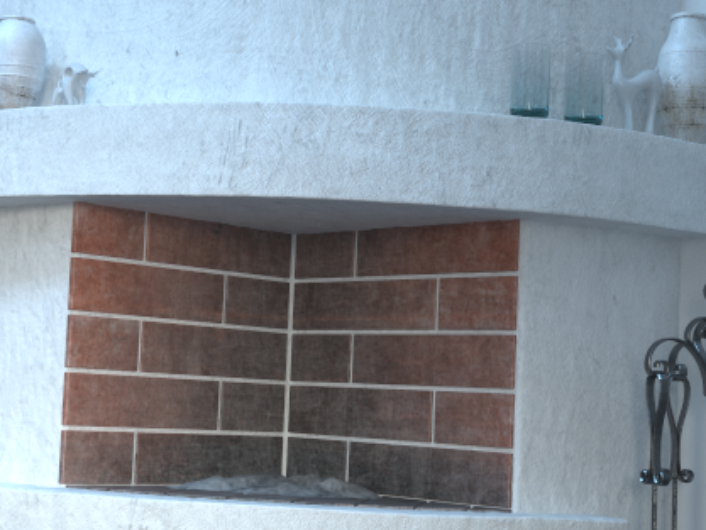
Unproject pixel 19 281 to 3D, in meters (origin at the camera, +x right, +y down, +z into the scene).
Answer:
(-0.86, 0.04, 3.81)

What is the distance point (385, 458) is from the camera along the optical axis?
3.98m

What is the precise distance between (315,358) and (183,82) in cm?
91

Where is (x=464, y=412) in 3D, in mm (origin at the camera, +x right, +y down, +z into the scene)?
(275, 368, 3820)

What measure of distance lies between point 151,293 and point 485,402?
0.89 meters

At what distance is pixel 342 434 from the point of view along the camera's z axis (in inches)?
161

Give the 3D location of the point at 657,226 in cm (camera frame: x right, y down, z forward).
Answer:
(74, -10, 381)

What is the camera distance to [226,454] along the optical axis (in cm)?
406

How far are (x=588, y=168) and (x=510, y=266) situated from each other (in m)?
0.30

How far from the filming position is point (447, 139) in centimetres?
359

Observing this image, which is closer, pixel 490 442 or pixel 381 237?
pixel 490 442

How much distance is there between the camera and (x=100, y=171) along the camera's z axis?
3581 millimetres

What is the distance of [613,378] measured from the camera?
3887 mm

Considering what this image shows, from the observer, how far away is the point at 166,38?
375 centimetres

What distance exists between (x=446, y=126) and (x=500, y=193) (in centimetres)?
20

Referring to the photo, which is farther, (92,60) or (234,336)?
(234,336)

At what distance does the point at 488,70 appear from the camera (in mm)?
3795

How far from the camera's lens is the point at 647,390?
11.8 ft

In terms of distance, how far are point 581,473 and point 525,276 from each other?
51 cm

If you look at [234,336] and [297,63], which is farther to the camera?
[234,336]

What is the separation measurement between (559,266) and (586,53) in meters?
0.53
